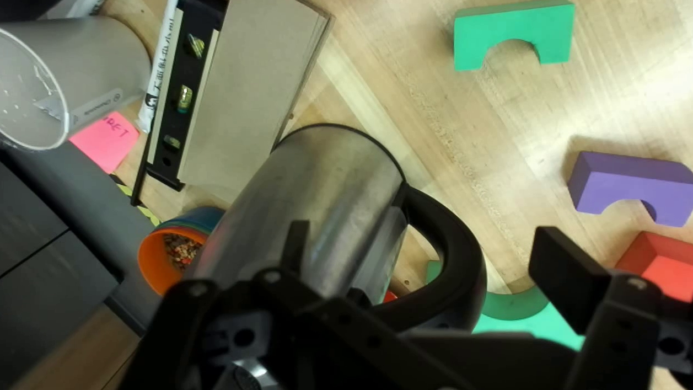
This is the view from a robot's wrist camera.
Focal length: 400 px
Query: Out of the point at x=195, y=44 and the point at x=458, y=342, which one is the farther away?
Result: the point at x=195, y=44
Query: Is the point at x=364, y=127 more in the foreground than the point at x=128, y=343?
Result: yes
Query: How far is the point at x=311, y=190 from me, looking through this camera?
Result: 305 millimetres
